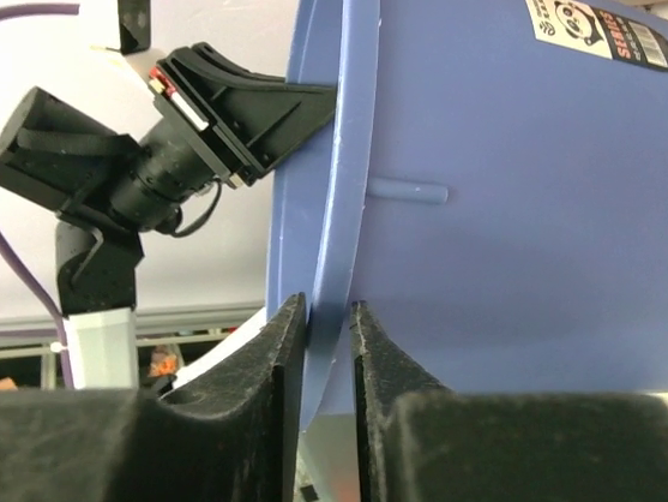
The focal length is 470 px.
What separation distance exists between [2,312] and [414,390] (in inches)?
31.52

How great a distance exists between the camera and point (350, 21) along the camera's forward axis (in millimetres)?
128

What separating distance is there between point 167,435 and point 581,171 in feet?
0.497

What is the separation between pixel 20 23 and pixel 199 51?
356 mm

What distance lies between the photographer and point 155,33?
58.4 cm

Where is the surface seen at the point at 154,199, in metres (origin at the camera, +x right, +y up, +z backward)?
(-0.138, 0.039, -0.366)

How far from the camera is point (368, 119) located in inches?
5.17

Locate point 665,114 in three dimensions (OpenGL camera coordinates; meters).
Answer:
(0.118, 0.049, -0.161)

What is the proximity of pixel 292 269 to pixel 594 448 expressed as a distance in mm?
299

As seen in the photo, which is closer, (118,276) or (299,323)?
(299,323)

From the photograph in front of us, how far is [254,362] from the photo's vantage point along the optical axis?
0.093 meters

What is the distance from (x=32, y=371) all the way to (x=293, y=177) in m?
2.388

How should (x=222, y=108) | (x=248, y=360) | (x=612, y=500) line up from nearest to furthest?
(x=612, y=500) → (x=248, y=360) → (x=222, y=108)

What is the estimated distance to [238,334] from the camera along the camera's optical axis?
54.2 centimetres

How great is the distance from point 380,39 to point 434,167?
0.133 feet

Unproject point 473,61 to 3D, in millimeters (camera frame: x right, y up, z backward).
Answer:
(43, 59, -144)

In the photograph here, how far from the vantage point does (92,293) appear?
39.0 cm

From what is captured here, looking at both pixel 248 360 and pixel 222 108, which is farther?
pixel 222 108

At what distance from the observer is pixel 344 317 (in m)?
0.143

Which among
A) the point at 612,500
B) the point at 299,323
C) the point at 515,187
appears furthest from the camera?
the point at 515,187

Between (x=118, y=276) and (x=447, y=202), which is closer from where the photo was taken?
(x=447, y=202)

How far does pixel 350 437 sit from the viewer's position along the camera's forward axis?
73.4 centimetres

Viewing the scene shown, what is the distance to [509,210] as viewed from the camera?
148mm
